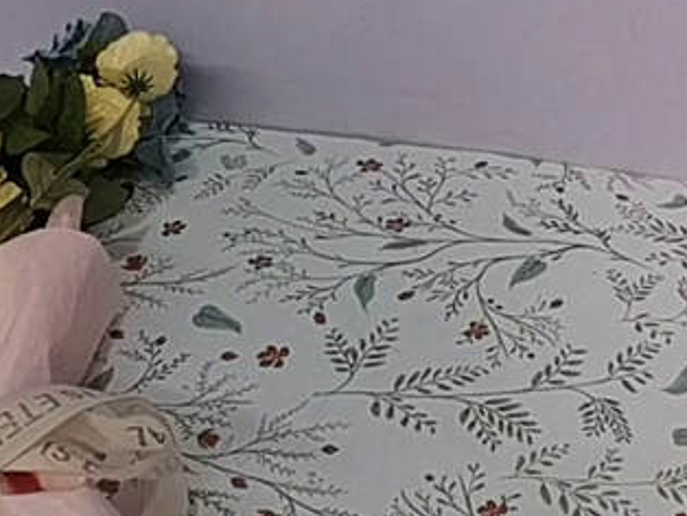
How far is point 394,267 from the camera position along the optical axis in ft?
1.440

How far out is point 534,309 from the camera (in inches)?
15.80

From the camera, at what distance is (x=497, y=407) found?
34.8 cm

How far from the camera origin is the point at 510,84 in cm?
49.7

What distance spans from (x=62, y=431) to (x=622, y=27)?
40.4 centimetres

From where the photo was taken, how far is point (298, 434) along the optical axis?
13.54 inches

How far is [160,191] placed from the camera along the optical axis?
521 mm

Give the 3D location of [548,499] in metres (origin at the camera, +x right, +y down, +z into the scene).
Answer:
(0.088, 0.106, 0.305)

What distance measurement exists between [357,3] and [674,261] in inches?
10.75

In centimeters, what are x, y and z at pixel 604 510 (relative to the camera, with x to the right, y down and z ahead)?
(11.2, 11.0, 29.6)

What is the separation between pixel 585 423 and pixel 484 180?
0.712ft

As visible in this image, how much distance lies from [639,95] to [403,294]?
0.716ft

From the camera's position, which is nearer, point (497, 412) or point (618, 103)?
point (497, 412)

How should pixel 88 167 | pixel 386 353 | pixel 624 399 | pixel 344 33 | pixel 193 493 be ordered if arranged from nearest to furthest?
pixel 193 493
pixel 624 399
pixel 386 353
pixel 88 167
pixel 344 33

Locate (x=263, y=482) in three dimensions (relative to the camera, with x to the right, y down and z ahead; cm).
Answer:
(-3.6, 10.0, 32.3)

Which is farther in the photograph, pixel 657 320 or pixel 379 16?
pixel 379 16

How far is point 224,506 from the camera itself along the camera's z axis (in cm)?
31.3

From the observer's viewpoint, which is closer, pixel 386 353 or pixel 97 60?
pixel 386 353

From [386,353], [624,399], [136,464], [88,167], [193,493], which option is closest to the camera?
[136,464]

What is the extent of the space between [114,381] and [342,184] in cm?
21.6

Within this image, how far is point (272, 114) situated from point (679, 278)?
32.7 centimetres

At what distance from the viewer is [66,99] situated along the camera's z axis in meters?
0.439

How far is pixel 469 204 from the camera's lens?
1.598 feet
